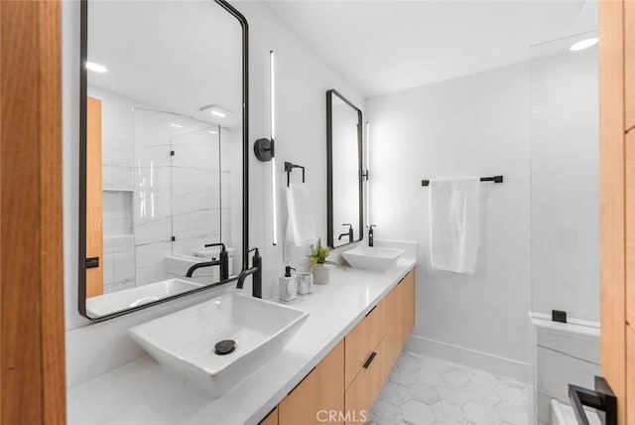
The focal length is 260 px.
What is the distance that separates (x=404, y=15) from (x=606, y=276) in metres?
1.66

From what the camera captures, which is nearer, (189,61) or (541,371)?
(189,61)

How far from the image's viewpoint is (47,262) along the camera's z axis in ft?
0.90

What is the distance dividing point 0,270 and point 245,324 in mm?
973

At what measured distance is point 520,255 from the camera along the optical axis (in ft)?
6.84

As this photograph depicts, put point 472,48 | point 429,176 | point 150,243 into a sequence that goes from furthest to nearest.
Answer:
point 429,176, point 472,48, point 150,243

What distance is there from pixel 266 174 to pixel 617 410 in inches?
56.3

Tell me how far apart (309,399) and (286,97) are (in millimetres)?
1561

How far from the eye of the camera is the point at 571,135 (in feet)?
4.85

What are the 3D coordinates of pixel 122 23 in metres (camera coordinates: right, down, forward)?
(-0.65, -0.63, 0.88)

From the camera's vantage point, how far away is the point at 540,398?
4.82ft

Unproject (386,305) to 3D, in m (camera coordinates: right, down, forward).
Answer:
(0.44, 0.60, 1.70)

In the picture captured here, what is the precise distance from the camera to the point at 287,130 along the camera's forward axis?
167 centimetres

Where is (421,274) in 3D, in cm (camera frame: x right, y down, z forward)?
(97, 58, 247)

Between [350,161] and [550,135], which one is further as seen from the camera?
[350,161]

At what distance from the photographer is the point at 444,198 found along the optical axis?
2.28 m

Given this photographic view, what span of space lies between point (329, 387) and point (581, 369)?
52.7 inches

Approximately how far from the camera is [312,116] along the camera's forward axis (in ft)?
6.29

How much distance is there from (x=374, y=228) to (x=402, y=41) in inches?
64.3

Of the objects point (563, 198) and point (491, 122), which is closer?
point (563, 198)

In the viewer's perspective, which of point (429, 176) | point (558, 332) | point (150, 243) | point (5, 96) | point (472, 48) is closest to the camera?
point (5, 96)

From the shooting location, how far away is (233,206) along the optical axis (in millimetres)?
1288

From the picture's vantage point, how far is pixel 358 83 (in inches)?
96.2
